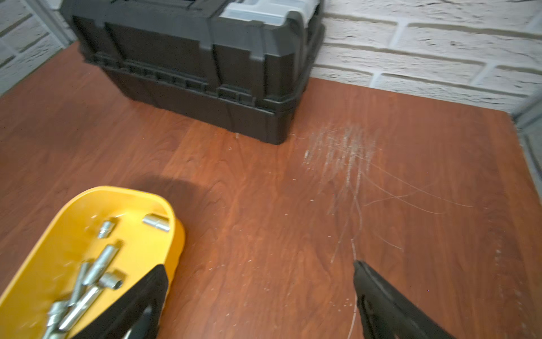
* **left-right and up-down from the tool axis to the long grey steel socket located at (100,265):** left 22.7 cm; down 14.2 cm
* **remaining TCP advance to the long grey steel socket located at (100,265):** 11.4 cm
